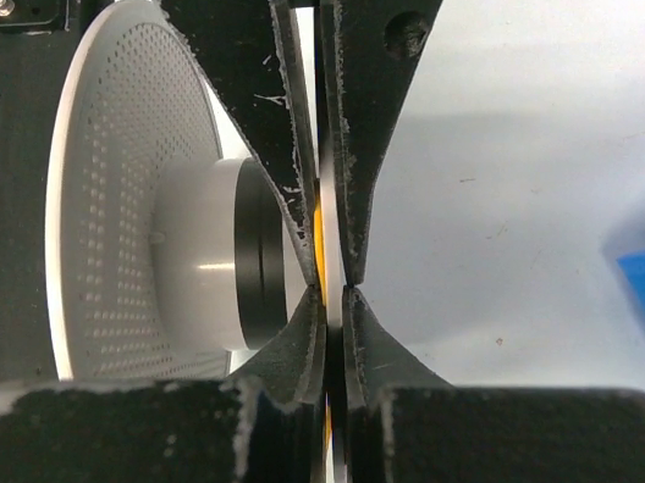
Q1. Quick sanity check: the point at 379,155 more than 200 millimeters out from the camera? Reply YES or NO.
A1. NO

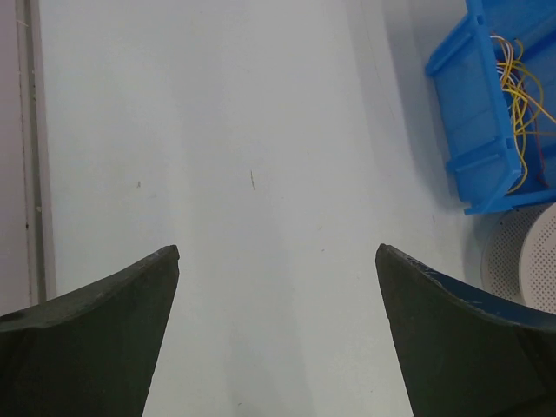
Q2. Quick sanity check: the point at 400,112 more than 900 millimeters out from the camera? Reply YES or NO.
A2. NO

